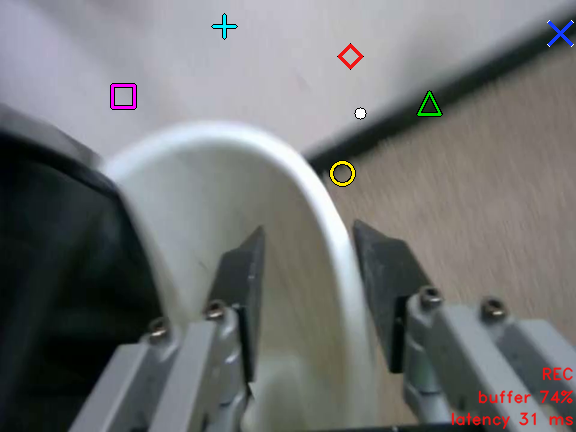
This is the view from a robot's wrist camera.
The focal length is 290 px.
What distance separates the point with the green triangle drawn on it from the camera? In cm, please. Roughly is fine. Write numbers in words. forty-nine centimetres
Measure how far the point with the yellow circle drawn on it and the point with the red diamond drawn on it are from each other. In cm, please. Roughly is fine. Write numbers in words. fifteen centimetres
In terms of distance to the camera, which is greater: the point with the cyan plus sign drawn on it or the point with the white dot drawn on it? the point with the white dot drawn on it
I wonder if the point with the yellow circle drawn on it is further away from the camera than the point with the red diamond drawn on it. yes
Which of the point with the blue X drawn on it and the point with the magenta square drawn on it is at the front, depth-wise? the point with the magenta square drawn on it
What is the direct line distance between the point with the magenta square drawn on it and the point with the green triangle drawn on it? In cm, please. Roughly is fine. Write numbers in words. forty-seven centimetres
